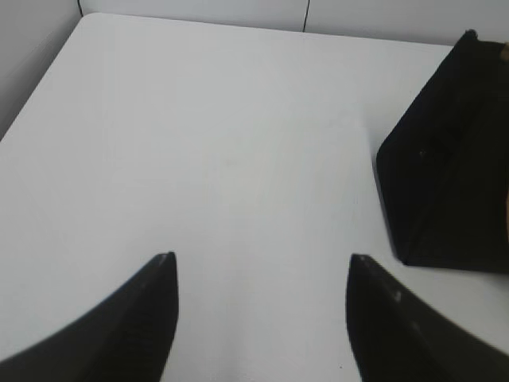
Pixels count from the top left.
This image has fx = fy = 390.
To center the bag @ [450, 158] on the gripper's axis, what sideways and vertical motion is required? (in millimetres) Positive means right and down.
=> 160, 30
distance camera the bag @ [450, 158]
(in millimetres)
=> 329
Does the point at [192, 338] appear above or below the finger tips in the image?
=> below
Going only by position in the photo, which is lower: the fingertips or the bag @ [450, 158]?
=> the fingertips
